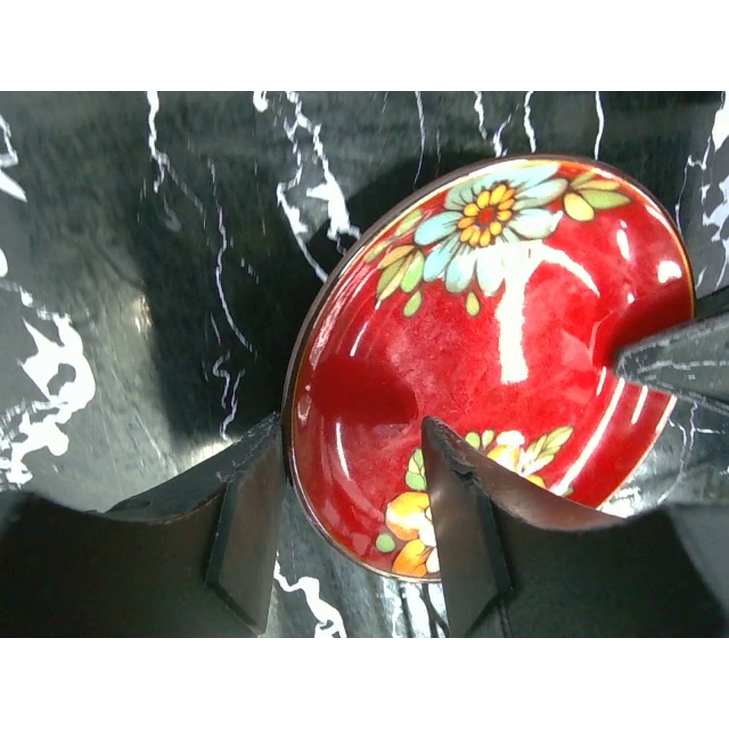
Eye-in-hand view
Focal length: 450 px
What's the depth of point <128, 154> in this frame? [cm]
Close to 11.3 centimetres.

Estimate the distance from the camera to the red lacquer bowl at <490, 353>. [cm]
Around 16.0 centimetres.

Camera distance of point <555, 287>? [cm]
Around 15.7 centimetres.

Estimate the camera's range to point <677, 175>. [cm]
The camera is 16.5 centimetres from point <677, 175>.

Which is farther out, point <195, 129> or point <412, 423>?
Point <412, 423> is deeper.

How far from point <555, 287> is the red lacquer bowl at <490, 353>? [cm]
Around 3.3 centimetres.

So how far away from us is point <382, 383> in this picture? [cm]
It's roughly 14.9 centimetres from the lens.

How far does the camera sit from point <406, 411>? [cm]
I'd estimate 15.7 centimetres.

